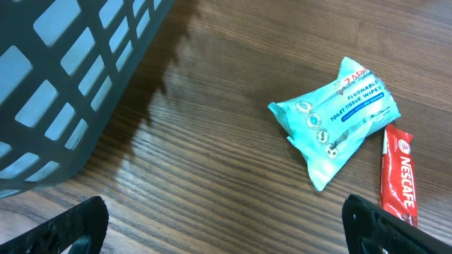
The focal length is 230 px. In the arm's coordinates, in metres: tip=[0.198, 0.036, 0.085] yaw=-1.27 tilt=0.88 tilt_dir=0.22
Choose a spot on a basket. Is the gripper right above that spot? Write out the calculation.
Basket: pixel (63, 85)
Spot straight below the gripper: (212, 218)
Offset right in the picture ≈ -0.085 m
Offset up in the picture ≈ 0.061 m
Picture right, in the arm's axes = (cos(yaw), sin(yaw)) = (cos(-1.27), sin(-1.27)) = (0.296, -0.955)
Picture up, in the arm's axes = (-sin(yaw), cos(yaw)) = (0.955, 0.296)
Move = offset right × picture right + offset up × picture up = -0.085 × (0.296, -0.955) + 0.061 × (0.955, 0.296) = (0.033, 0.099) m
New position = tip + move = (0.198, 0.036) + (0.033, 0.099) = (0.231, 0.135) m
Length of the move = √(0.033² + 0.099²) = 0.104 m
Lined up (within 0.02 m)? 0.104 ≥ 0.02, so no
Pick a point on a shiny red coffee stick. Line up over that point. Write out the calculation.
Shiny red coffee stick: pixel (399, 173)
Spot straight below the gripper: (212, 218)
Offset right in the picture ≈ 0.169 m
Offset up in the picture ≈ 0.039 m
Picture right, in the arm's axes = (cos(yaw), sin(yaw)) = (cos(-1.27), sin(-1.27)) = (0.296, -0.955)
Picture up, in the arm's axes = (-sin(yaw), cos(yaw)) = (0.955, 0.296)
Move = offset right × picture right + offset up × picture up = 0.169 × (0.296, -0.955) + 0.039 × (0.955, 0.296) = (0.087, -0.150) m
New position = tip + move = (0.198, 0.036) + (0.087, -0.150) = (0.285, -0.114) m
Length of the move = √(0.087² + (-0.150)²) = 0.173 m
Already lined up (within 0.02 m)? 0.173 ≥ 0.02, so no
